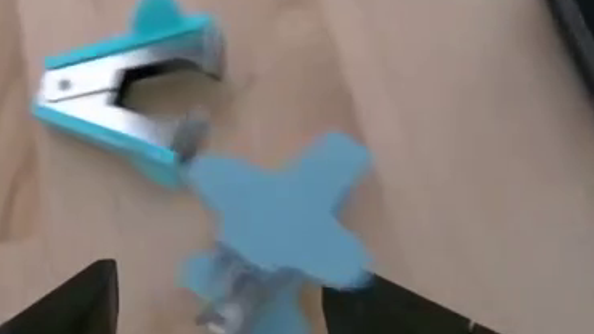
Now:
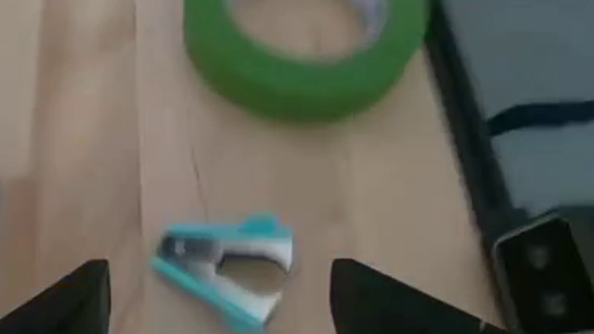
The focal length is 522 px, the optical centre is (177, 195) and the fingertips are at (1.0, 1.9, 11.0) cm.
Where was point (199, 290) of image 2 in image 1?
[97, 135]
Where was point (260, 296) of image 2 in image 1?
[176, 120]
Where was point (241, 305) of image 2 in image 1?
[153, 140]
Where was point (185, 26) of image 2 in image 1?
out of view
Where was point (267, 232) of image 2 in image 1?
[173, 24]
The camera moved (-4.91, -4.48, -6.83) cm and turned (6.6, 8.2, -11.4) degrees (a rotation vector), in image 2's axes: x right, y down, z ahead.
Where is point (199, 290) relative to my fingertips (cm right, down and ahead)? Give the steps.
Match in image 1: (97, 135)
Lens distortion: small
With the camera's turn undone = (97, 135) rotated by (-6.6, -8.2, 11.4) degrees = (28, 172)
Shift in x = 28 - 199 = -171 px
Pixels from centre = 28 - 177 = -149 px
Depth = (focal length × move right - pixels from centre × move ahead) / shift = (522 × (-4.91) - (-149) × (-6.83)) / (-171) = (-2563.02 - 1017.67) / (-171) = -3580.69 / (-171) = 20.9 cm
Right of the camera = (x - centre x) × depth / focal length = (199 - 177) × 20.9 / 522 = 0.9 cm
Down from the camera = (y - centre y) × depth / focal length = (290 - 195) × 20.9 / 522 = 3.8 cm
Offset = (right, down, depth) - fingertips = (0.9, 3.8, 20.9) - (1.0, 1.9, 11.0) = (-0.1, 1.9, 9.9) cm
Would closing now pinch that exact spot? no
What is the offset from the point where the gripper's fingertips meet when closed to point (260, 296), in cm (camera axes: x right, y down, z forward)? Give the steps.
Match in image 1: (176, 120)
Lens distortion: small
With the camera's turn undone = (176, 120) rotated by (-6.6, -8.2, 11.4) degrees = (111, 174)
Shift in x = 111 - 260 = -149 px
Pixels from centre = 111 - 177 = -66 px
Depth = (focal length × move right - pixels from centre × move ahead) / shift = (522 × (-4.91) - (-66) × (-6.83)) / (-149) = (-2563.02 - 450.78) / (-149) = -3013.8 / (-149) = 20.2 cm
Right of the camera = (x - centre x) × depth / focal length = (260 - 177) × 20.2 / 522 = 3.2 cm
Down from the camera = (y - centre y) × depth / focal length = (296 - 195) × 20.2 / 522 = 3.9 cm
Offset = (right, down, depth) - fingertips = (3.2, 3.9, 20.2) - (1.0, 1.9, 11.0) = (2.2, 2.0, 9.2) cm
Would closing now pinch that exact spot? no
